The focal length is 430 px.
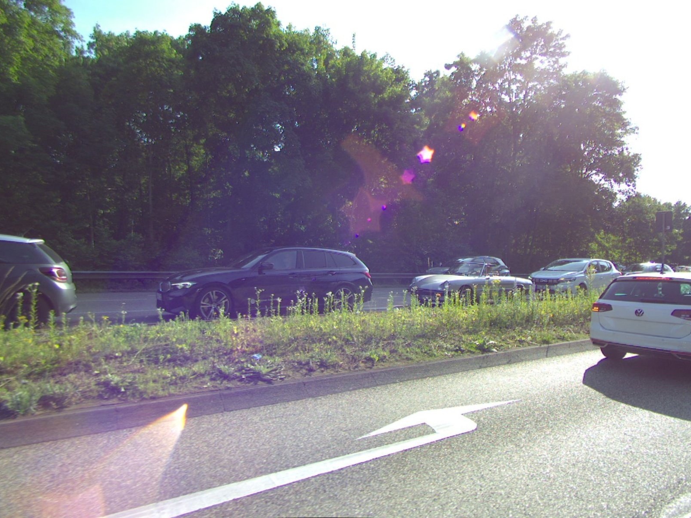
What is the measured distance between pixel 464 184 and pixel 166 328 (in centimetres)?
3114

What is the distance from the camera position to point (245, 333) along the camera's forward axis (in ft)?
20.1

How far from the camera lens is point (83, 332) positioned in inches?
207

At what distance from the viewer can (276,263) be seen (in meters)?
9.62

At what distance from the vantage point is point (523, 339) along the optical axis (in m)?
7.94

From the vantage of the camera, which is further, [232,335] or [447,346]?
[447,346]

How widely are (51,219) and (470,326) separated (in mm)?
18928

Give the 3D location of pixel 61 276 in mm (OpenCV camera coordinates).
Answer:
(-4472, 264, 6504)

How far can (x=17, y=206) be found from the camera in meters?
19.2

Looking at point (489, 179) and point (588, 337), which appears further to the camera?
point (489, 179)

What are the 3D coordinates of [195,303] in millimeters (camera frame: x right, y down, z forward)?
(-2688, 758, 7491)

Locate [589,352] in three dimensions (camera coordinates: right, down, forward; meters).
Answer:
(3.93, 1.46, 7.04)

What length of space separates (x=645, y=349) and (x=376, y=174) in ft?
75.2

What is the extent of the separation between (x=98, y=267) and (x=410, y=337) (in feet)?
46.2

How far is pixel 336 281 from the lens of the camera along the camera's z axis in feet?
30.6

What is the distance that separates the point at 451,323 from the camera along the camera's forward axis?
799 cm

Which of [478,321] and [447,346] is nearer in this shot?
[447,346]

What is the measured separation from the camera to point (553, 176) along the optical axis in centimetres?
3205

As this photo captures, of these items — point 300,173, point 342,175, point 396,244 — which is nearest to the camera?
point 300,173

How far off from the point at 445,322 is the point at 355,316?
1.81 meters

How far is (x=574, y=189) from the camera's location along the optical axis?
30.9m

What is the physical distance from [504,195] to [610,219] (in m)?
15.4

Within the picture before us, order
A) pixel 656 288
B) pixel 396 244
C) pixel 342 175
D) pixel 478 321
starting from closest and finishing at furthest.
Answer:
pixel 656 288, pixel 478 321, pixel 342 175, pixel 396 244
